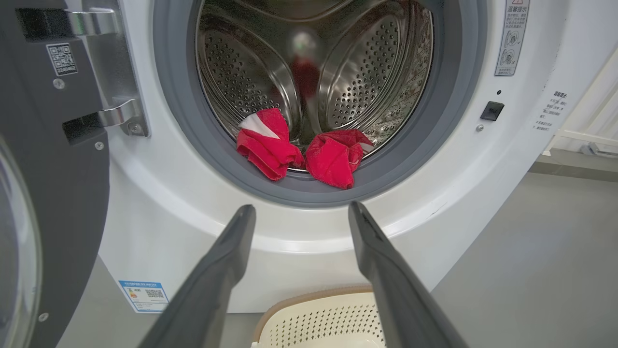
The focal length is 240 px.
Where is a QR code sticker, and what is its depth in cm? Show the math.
Position in the image: (59, 50)
Edges: (57, 43), (67, 74)
Size in the image = √((67 - 57)² + (74 - 43)²) = 33 px
True size ≈ 1.9 cm
Distance from the camera = focal length × true size / size in the image = 240 × 1.9 / 33 = 13.8 cm
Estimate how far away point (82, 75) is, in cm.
16.0
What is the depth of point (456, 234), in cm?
35.8
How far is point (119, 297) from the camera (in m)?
0.428
